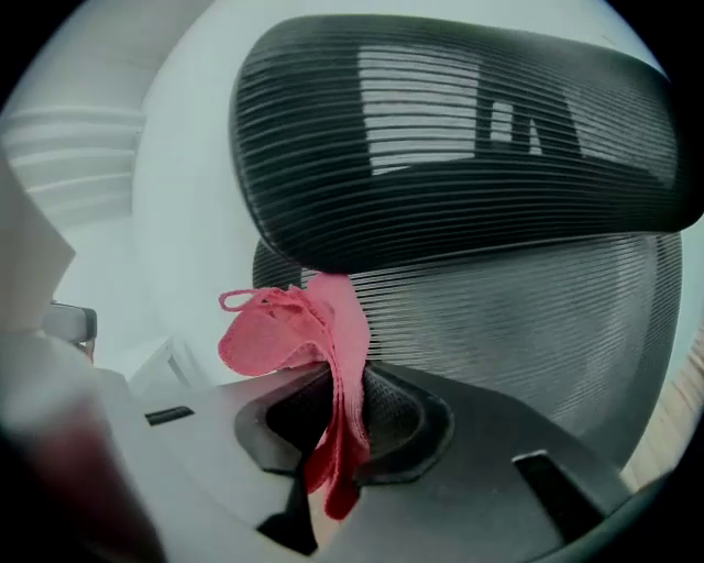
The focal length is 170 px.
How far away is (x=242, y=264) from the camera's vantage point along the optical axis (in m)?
0.281

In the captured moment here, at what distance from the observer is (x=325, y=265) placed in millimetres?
81

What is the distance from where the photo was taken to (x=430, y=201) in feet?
0.199

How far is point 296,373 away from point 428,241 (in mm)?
96

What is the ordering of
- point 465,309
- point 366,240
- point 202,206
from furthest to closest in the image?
point 202,206, point 465,309, point 366,240

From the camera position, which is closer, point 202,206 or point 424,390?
point 424,390

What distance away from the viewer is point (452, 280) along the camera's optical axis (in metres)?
0.098

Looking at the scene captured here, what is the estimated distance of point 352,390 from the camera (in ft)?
0.291

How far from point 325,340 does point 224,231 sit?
32.9cm

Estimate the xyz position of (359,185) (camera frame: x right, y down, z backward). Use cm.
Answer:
(0.3, -3.3, -5.4)

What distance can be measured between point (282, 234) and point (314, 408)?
8.8 cm

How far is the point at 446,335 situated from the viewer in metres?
0.103

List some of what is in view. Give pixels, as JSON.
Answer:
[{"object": "pink cloth", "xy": [276, 335]}, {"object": "headrest", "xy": [441, 133]}]

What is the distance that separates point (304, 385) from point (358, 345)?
0.125 ft

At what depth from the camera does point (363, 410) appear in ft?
0.301

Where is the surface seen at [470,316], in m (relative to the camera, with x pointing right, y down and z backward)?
(0.079, 0.025, -0.096)

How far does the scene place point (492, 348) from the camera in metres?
0.090

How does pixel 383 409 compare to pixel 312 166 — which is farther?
pixel 383 409
